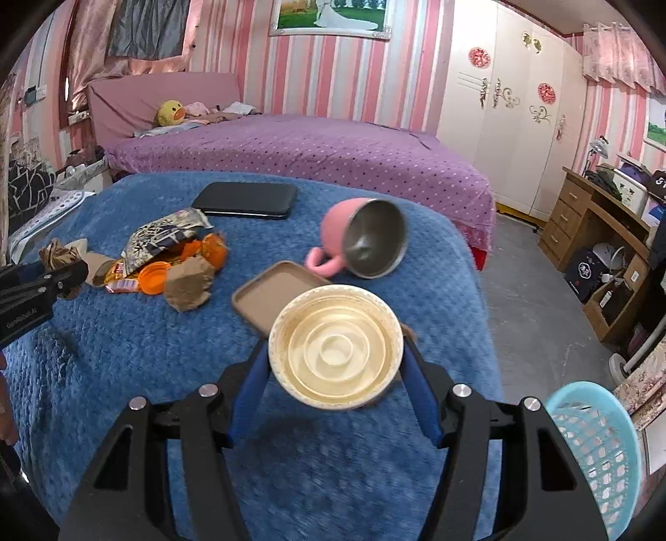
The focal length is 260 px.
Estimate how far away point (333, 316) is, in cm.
12.1
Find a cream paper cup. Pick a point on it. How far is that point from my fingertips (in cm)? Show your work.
Where the fingertips would meet: at (335, 343), depth ≈ 12.9 cm
Cream paper cup: at (335, 347), depth ≈ 11.5 cm
Ahead = object depth - fingertip depth = 11.5 - 12.9 = -1.4 cm
Right of the fingertips ≈ 0.0 cm
Down from the fingertips ≈ -0.2 cm
Straight-line distance = √(ahead² + right² + down²) = √((-1.4)² + 0.0² + (-0.2)²) = 1.4 cm
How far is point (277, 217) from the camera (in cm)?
32.9
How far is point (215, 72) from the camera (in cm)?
185.8
